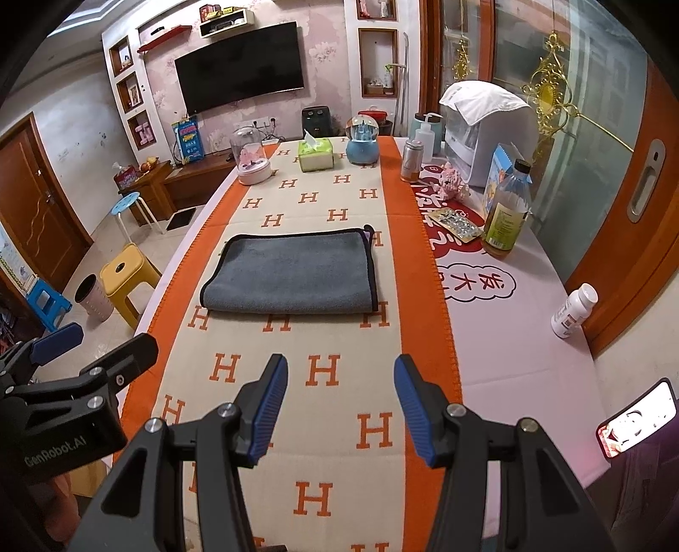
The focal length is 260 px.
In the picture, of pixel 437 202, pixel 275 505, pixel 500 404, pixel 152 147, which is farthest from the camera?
pixel 152 147

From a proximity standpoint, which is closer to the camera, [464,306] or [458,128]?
[464,306]

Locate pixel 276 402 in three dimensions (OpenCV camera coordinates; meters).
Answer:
(-0.028, 0.048, 0.103)

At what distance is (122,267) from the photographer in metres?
1.007

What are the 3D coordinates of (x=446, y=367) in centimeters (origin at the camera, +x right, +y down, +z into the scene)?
(14.8, 10.5, 33.4)

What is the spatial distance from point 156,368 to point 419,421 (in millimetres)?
441

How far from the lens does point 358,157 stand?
70.1 centimetres

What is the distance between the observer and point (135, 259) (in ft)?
3.372

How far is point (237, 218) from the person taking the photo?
1.927 ft

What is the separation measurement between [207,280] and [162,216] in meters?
2.240

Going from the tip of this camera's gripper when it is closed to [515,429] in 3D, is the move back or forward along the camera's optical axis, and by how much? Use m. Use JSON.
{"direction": "back", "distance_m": 0.061}

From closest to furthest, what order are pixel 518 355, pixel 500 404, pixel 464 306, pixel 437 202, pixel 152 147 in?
pixel 500 404 → pixel 518 355 → pixel 464 306 → pixel 437 202 → pixel 152 147

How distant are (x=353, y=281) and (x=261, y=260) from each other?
0.183 metres

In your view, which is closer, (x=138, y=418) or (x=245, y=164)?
(x=138, y=418)

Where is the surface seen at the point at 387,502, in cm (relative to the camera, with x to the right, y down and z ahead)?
(5.5, 24.8, 22.8)

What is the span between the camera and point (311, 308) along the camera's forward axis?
386 mm

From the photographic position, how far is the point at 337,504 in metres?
0.232

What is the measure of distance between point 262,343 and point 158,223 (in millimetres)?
2448

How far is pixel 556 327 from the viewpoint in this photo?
1.101 feet

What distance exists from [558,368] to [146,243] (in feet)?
8.887

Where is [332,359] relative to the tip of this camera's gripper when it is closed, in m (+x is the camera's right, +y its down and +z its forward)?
(-0.014, 0.057, 0.226)

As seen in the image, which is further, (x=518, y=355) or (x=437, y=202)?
(x=437, y=202)

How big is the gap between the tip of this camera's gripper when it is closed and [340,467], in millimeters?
219

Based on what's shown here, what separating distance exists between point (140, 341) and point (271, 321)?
297mm

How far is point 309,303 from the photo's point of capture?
15.26 inches

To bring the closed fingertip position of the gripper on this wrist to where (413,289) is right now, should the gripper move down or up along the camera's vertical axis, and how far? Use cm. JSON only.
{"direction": "up", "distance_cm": 4.0}

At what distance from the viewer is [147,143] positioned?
5.732 feet
